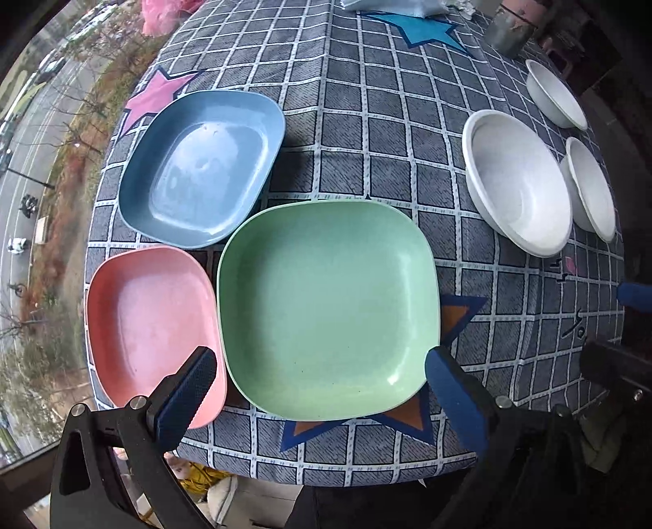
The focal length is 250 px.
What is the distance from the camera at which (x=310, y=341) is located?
0.17 m

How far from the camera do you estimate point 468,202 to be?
0.590ft

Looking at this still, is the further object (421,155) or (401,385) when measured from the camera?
(421,155)

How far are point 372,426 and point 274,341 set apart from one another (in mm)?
103

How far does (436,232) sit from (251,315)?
152 mm

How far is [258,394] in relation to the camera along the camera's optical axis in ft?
0.51

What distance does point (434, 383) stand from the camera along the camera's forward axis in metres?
0.09

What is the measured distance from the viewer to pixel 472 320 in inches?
6.88

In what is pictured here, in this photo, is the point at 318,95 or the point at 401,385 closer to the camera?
the point at 401,385

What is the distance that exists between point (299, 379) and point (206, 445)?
11.1 cm

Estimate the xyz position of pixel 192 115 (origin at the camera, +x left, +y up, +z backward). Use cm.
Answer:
(12.2, 15.5, -18.0)

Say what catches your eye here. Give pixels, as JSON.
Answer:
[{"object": "metal cup", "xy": [507, 32]}]

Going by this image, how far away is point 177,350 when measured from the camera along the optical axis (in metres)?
0.17

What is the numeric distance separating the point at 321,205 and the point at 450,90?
218 mm

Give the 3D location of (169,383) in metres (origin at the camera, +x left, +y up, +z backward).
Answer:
(0.055, -0.039, -0.074)

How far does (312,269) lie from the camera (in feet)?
0.56

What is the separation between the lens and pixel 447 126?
7.31 inches
